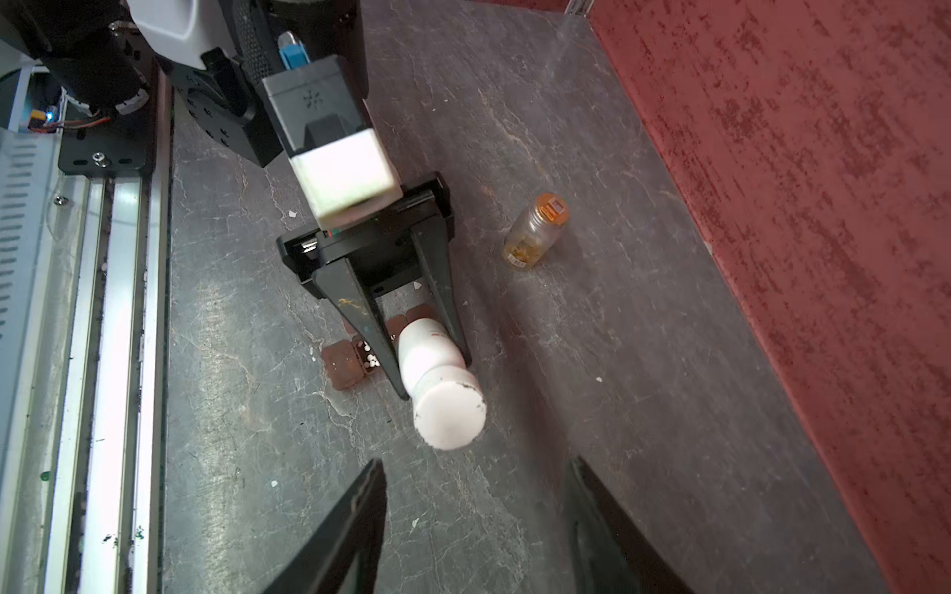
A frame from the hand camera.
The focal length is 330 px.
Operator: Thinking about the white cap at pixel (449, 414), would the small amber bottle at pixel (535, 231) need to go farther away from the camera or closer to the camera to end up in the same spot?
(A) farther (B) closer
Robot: (B)
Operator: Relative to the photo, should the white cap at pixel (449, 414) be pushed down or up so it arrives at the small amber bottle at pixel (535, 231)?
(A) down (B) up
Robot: (B)
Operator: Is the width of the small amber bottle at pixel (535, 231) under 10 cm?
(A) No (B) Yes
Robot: (B)
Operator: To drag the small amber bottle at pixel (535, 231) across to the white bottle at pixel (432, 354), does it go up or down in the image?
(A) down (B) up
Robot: (A)
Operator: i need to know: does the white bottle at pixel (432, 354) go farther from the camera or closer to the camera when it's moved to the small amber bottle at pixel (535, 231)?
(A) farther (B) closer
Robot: (A)
